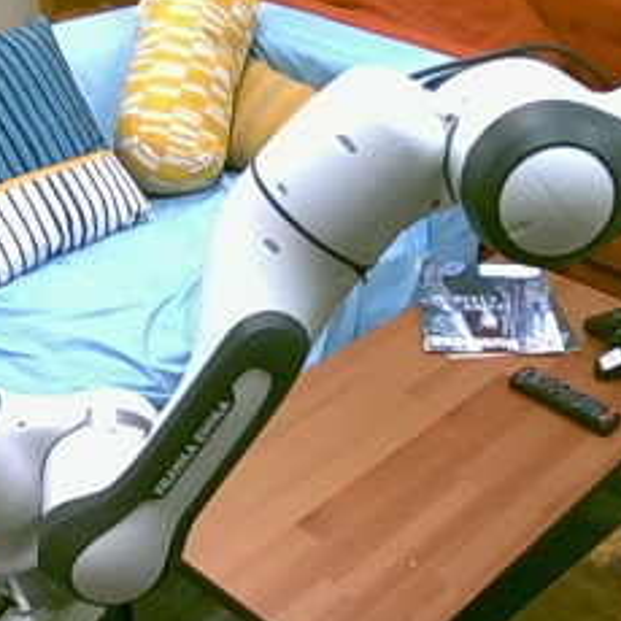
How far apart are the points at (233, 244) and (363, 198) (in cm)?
9.3
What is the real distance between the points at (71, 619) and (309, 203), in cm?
43.3
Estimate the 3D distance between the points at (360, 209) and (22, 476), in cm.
32.2
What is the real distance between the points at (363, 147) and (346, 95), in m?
0.037
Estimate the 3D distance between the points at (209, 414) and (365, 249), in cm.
15.2
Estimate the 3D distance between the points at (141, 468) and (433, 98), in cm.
31.2
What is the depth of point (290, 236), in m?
0.708
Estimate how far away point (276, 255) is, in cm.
71.0
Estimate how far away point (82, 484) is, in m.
0.753
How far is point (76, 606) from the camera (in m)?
0.916
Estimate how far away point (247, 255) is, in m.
0.714
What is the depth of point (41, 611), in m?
0.877
